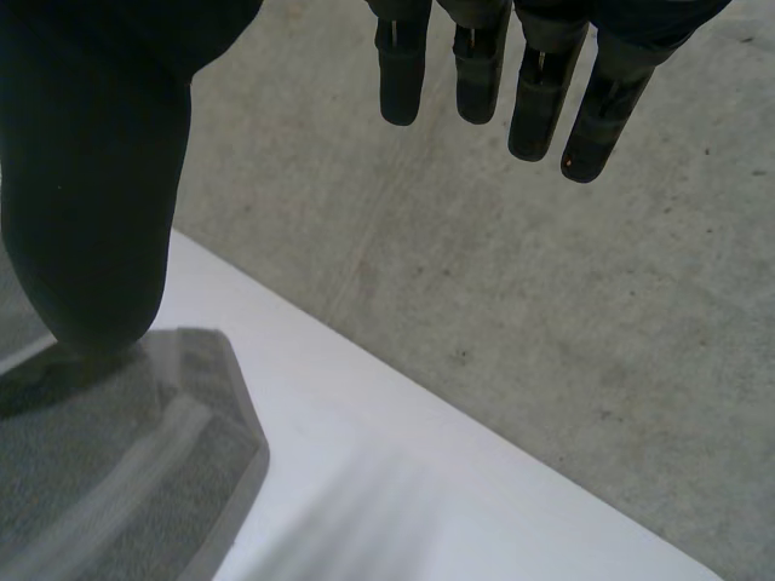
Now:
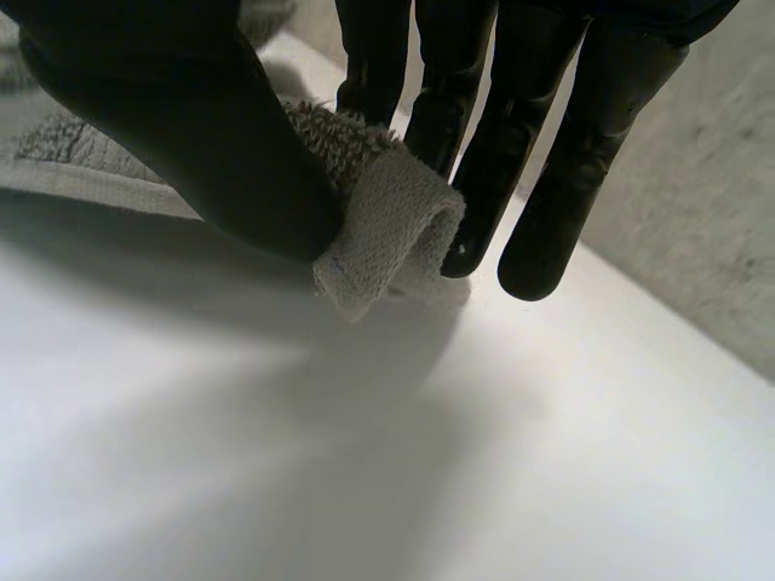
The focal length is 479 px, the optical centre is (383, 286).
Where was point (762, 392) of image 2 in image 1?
[483, 436]
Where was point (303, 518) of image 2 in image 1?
out of view
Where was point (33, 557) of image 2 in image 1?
out of view
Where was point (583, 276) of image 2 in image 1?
[365, 379]
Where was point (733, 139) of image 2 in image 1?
[439, 276]
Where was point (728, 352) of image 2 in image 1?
[463, 412]
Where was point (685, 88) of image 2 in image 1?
[407, 243]
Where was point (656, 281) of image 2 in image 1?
[415, 370]
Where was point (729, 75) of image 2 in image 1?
[429, 236]
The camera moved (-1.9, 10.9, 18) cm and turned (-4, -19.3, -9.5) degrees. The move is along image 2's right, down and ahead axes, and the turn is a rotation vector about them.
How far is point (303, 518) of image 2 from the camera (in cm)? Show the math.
Same point in image 1: out of view, so can't triangulate
Estimated depth ~ 24.6 cm
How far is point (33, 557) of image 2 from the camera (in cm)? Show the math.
Same point in image 1: out of view, so can't triangulate
Estimated depth ~ 20.1 cm
